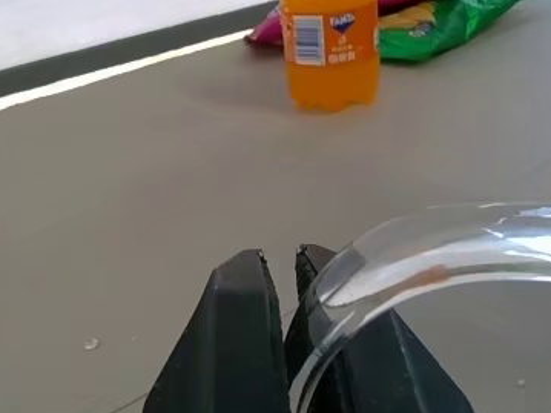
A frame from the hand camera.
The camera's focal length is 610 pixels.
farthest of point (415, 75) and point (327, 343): Point (415, 75)
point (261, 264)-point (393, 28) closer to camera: Point (261, 264)
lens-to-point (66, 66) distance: 67.3 cm
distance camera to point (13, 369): 20.5 cm
